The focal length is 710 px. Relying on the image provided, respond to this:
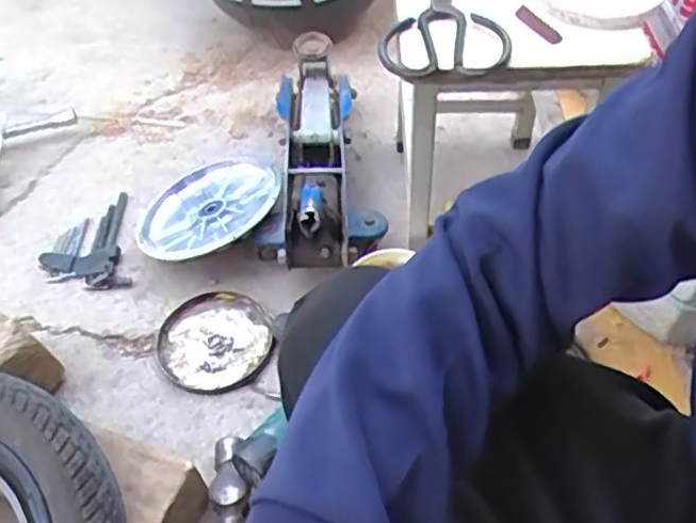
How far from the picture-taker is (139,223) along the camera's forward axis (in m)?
1.041

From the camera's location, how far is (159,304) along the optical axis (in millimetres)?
952

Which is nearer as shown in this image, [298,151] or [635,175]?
[635,175]

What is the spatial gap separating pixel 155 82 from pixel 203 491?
81.0 cm

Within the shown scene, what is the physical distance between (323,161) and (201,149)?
255 mm

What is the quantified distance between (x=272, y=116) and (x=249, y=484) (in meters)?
0.659

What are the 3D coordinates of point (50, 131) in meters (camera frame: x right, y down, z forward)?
(-0.491, -0.214, 1.175)

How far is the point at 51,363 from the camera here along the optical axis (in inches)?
32.69

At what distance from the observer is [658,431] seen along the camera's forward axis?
0.447 metres

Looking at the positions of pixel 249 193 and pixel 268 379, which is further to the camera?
pixel 249 193

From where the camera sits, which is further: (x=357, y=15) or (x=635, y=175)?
(x=357, y=15)

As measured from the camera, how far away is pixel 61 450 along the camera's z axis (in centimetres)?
63.4

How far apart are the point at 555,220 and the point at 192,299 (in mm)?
692

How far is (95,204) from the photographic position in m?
1.057

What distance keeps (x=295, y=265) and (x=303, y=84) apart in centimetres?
33.0

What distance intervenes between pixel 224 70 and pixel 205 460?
77.2 cm

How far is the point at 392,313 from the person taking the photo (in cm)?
35.2

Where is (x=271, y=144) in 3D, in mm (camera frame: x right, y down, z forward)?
(-123, -187, 1141)

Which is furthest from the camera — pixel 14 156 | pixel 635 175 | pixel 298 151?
pixel 14 156

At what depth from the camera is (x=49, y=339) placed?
2.956 ft

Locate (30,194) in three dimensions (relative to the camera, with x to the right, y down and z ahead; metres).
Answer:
(-0.483, -0.101, 1.082)

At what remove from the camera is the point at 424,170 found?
0.786 metres

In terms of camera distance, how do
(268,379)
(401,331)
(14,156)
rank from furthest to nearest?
(14,156) > (268,379) > (401,331)
